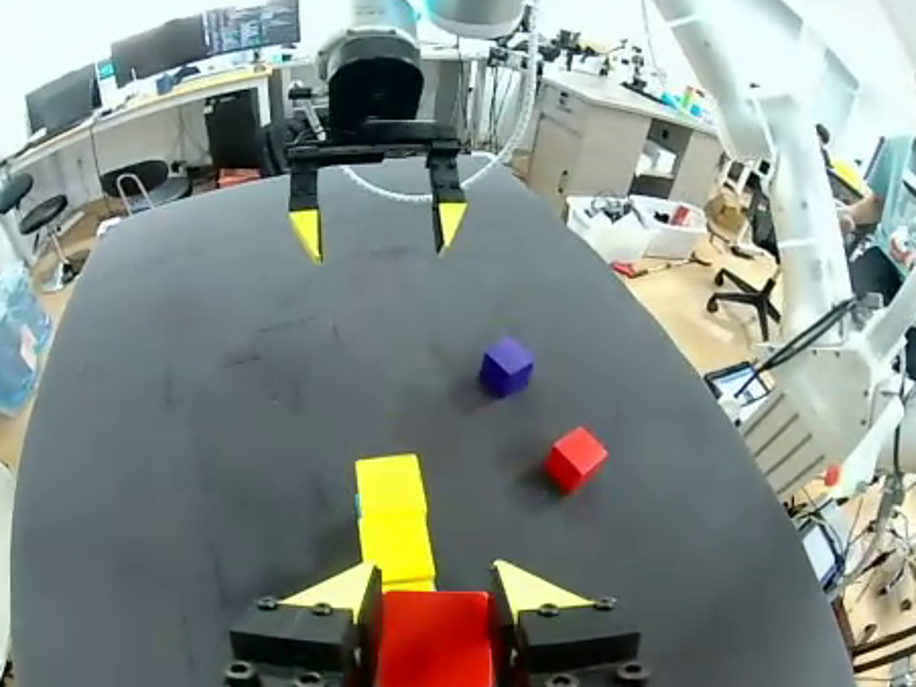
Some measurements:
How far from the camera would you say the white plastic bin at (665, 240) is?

72.5 in

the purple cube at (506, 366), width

1.6 in

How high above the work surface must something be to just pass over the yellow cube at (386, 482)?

3.5 in

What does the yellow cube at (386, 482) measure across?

1.2 in

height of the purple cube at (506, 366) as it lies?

1.2 in

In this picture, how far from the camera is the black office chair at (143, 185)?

45.7 in

